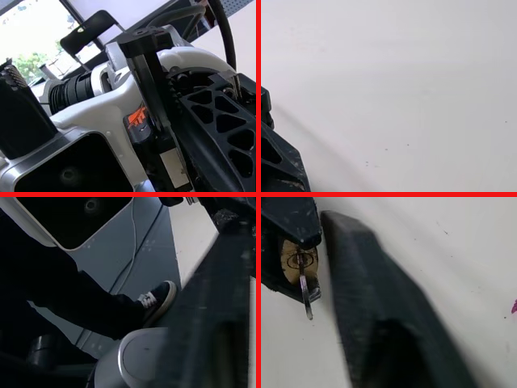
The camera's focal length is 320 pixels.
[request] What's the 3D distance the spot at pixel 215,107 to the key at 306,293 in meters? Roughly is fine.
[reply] 0.07m
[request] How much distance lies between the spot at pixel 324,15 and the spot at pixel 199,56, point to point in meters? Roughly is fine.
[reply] 0.38m
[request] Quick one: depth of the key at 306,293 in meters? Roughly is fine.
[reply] 0.09m
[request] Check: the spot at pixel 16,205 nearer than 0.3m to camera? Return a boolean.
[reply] true
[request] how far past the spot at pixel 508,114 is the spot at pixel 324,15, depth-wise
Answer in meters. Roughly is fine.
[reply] 0.23m
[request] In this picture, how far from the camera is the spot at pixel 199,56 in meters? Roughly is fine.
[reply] 0.13m
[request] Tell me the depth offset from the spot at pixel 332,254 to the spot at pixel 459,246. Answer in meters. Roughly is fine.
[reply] 0.10m
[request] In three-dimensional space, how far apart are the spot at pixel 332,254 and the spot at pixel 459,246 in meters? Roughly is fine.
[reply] 0.13m
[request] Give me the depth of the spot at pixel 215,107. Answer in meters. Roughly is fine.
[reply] 0.12m
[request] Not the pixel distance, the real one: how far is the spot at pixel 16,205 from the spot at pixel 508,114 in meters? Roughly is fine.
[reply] 0.28m
